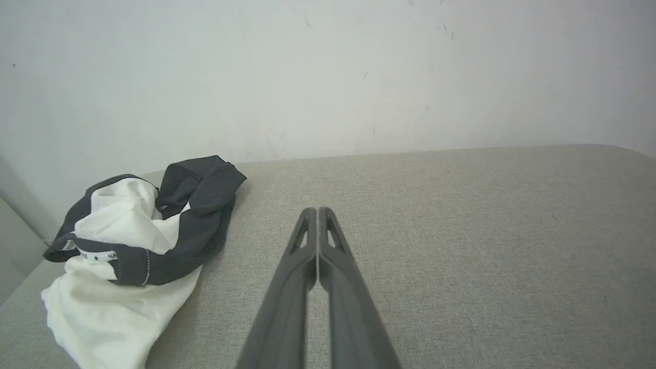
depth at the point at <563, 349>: 19.0 cm
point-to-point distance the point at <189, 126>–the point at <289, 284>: 63.9 cm
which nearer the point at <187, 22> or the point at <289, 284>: the point at <289, 284>
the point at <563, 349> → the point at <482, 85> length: 53.6 cm
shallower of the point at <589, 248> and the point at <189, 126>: the point at <589, 248>
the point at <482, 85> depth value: 56.3 cm
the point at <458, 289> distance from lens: 23.2 cm
